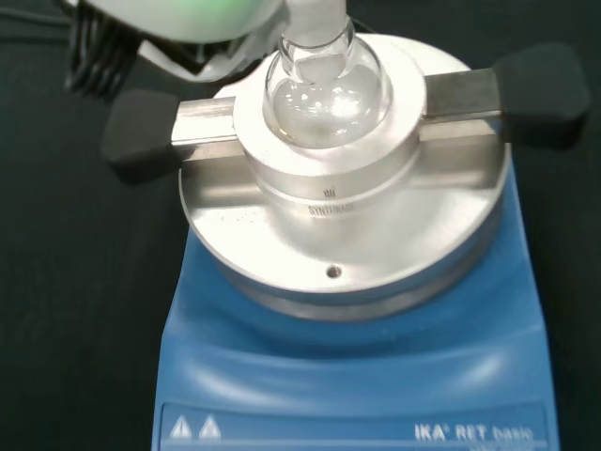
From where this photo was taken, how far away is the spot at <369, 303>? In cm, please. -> 26.5 centimetres, roughly.
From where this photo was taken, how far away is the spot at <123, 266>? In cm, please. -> 36.6 centimetres, roughly.
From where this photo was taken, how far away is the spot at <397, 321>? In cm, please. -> 27.3 centimetres, roughly.
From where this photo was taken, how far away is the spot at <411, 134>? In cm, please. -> 24.0 centimetres, roughly.
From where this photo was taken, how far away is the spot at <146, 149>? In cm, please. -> 27.0 centimetres, roughly.
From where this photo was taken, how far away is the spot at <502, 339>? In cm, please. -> 26.5 centimetres, roughly.
